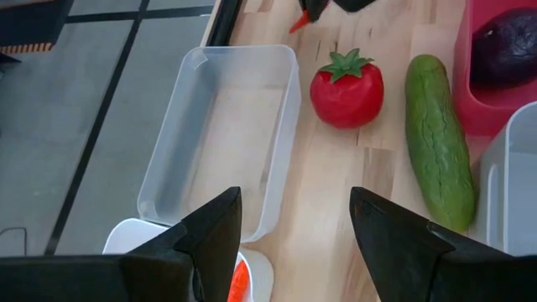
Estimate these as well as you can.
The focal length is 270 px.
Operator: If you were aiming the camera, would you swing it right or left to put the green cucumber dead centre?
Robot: right
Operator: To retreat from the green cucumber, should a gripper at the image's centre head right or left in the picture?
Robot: left
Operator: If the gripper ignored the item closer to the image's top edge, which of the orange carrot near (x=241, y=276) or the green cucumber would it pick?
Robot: the orange carrot
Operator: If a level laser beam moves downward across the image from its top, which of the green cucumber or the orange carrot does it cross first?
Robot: the green cucumber
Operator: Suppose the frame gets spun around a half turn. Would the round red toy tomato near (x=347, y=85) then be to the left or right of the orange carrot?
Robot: left
